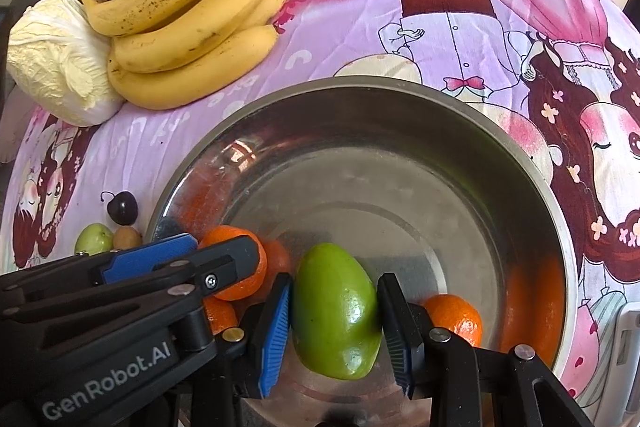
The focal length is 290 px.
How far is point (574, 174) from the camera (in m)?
0.128
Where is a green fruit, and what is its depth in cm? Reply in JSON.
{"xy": [336, 325], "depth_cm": 9.6}
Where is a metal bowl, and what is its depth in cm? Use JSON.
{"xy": [386, 169], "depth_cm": 16.0}
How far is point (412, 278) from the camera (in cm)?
14.5
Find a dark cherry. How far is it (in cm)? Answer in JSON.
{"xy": [122, 209], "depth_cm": 18.9}
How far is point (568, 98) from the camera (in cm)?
13.8
